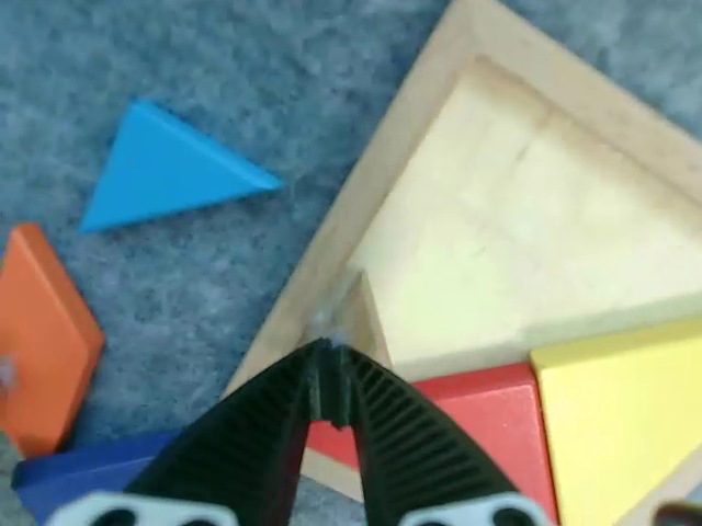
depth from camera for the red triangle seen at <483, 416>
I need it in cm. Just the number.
12.4
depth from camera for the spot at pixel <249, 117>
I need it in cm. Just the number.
11.0
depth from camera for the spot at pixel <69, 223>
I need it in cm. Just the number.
12.0
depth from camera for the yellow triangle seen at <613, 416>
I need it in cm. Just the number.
12.3
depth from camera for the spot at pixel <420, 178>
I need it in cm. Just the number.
11.1
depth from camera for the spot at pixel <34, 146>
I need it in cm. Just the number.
11.3
